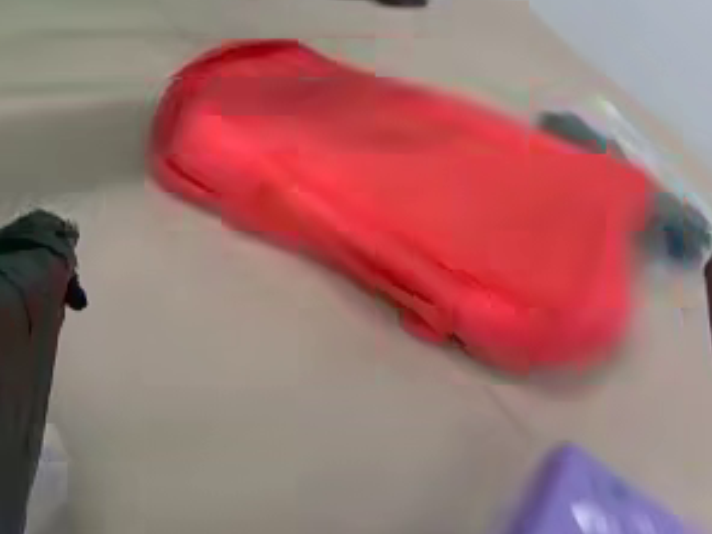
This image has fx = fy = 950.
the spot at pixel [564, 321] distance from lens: 42.9 centimetres.
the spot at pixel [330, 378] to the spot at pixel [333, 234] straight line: 7.6 centimetres.
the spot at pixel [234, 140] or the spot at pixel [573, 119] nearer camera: The spot at pixel [234, 140].
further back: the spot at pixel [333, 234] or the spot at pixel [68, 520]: The spot at pixel [333, 234].
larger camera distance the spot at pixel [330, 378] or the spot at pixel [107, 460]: The spot at pixel [330, 378].
